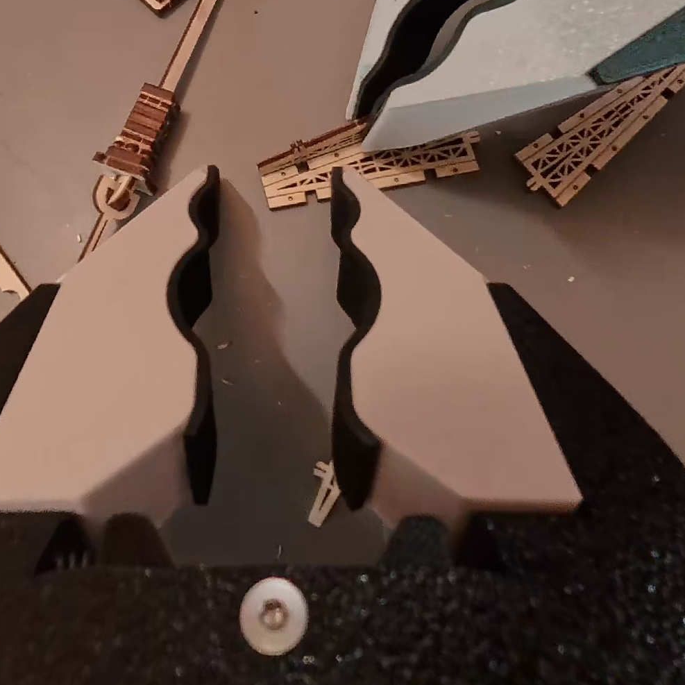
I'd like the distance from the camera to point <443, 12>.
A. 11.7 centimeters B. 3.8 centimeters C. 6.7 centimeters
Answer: A.
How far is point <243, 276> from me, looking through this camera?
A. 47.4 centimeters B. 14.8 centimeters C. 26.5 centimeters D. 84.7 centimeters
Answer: B.
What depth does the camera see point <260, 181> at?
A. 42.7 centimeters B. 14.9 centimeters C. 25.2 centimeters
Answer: B.
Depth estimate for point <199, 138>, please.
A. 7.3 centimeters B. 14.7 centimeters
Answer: B.
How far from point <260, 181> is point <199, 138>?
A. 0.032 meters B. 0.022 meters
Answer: B.
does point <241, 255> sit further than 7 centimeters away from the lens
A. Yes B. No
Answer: A.
